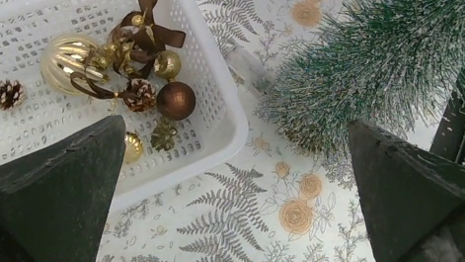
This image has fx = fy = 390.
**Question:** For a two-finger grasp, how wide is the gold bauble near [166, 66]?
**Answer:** approximately 0.034 m

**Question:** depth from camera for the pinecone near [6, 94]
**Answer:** approximately 0.458 m

